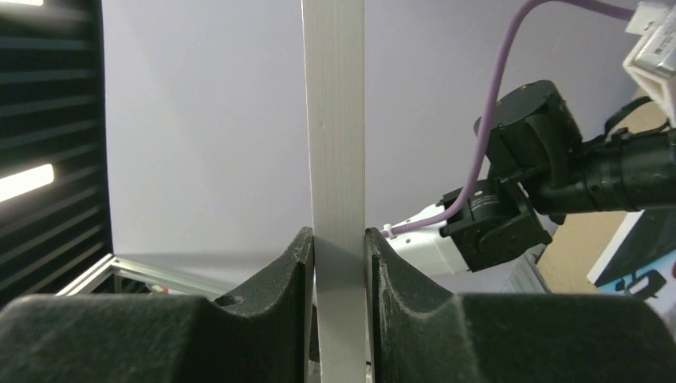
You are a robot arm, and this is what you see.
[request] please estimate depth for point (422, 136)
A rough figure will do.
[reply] 65 cm.
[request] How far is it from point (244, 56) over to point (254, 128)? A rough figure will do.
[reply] 13 cm.
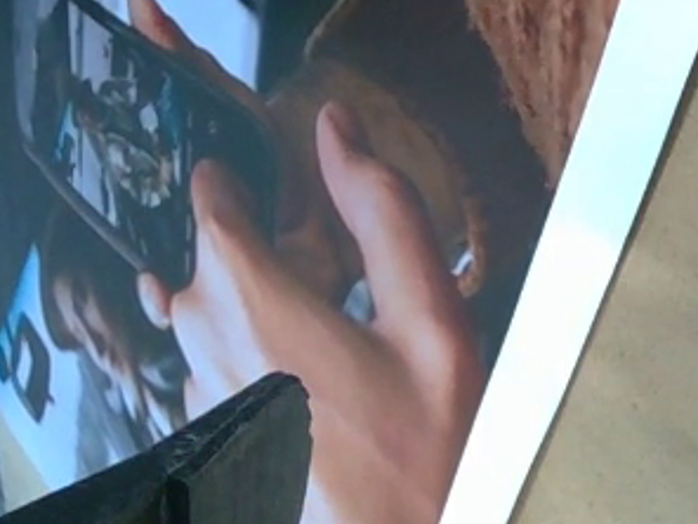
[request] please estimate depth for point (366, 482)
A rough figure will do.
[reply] 25 cm.
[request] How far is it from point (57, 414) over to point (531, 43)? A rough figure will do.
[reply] 29 cm.
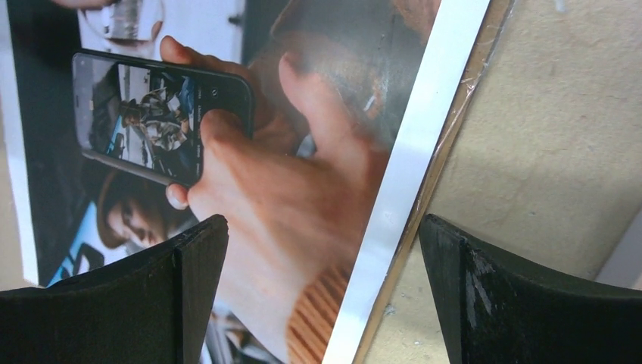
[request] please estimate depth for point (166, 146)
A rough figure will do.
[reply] 19 cm.
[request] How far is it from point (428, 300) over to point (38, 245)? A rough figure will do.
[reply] 32 cm.
